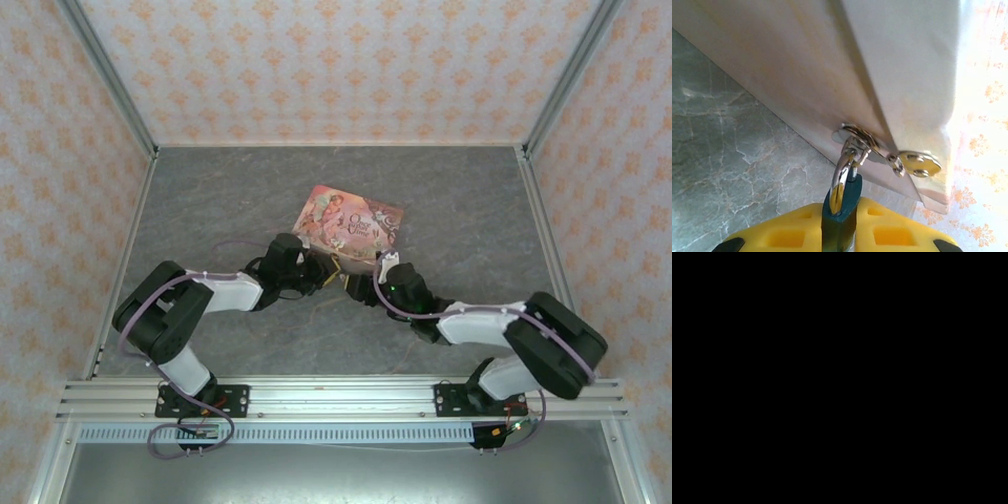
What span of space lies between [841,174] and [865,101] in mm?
30

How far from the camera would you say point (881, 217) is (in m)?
0.077

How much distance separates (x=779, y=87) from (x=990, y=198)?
26.44 inches

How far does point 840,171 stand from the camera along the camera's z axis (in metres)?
0.081

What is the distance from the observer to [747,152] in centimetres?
11.3

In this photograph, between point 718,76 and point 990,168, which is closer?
point 718,76

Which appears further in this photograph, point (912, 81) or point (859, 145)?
point (859, 145)

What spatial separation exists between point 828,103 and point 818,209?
0.037 m

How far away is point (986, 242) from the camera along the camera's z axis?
0.586m

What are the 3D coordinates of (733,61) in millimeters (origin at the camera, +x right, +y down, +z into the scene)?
(-37, -22, 80)

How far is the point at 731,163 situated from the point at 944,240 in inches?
3.52

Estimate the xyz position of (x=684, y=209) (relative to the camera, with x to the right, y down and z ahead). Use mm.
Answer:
(-62, 33, 93)

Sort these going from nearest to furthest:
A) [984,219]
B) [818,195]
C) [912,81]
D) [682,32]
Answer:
[912,81] < [682,32] < [818,195] < [984,219]

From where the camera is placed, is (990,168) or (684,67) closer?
(684,67)

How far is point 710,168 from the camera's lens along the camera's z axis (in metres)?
0.098

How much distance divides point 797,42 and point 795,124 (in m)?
0.070

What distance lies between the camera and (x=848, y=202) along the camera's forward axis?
3.29 inches

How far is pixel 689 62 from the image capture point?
0.081m

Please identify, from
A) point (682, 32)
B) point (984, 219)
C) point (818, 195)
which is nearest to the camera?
point (682, 32)

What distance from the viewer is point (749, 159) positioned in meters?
0.114

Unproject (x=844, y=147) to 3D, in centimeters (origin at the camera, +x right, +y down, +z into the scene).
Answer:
(0.2, 0.7, 8.4)

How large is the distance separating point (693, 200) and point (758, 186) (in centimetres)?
3.4

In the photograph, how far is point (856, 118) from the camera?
0.075 m
